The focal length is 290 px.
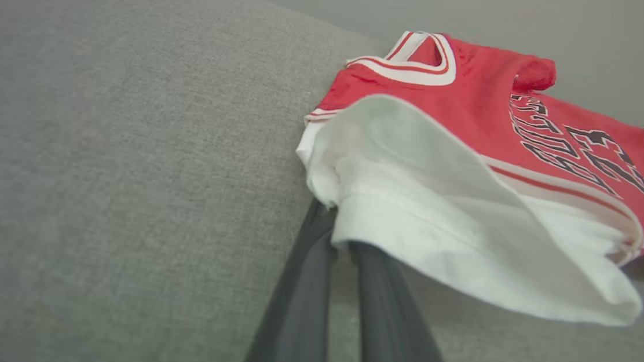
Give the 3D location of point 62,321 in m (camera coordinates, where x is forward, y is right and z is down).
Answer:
(0.089, -0.081, 0.044)

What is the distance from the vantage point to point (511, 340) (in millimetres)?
118

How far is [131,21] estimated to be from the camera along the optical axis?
0.191 metres

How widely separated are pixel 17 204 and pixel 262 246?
0.306ft

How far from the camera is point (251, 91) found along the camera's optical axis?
0.170 metres

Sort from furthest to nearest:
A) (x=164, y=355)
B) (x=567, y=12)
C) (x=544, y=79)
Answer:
(x=567, y=12) → (x=544, y=79) → (x=164, y=355)

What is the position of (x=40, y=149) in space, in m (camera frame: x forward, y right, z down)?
(0.120, -0.122, -0.014)

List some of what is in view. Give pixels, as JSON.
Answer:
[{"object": "garment", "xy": [483, 119]}]

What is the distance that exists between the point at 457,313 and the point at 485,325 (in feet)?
0.045

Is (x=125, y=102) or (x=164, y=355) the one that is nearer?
(x=164, y=355)

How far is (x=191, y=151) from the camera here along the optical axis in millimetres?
135

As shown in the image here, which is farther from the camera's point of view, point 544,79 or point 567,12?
point 567,12

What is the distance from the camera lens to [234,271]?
0.357 feet

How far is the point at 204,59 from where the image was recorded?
7.06 inches

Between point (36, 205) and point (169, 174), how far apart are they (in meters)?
0.048

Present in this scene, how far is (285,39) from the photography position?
0.725ft

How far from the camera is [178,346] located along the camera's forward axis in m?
0.093

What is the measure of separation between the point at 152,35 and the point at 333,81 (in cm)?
12.7
